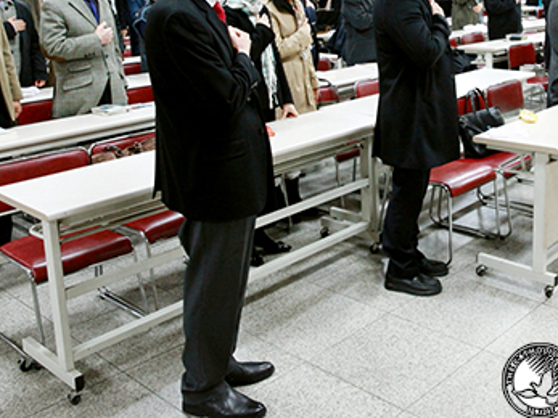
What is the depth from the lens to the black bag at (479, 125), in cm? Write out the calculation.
Opposite edges: (484, 94), (465, 157)
True span parallel to the image plane ≈ 35.9 cm
Apparent span = √((484 - 465)² + (157 - 94)²) = 66 px
Focal length ≈ 720 px
Depth = focal length · true span / apparent span = 720 · 35.9 / 66 = 391.6 cm
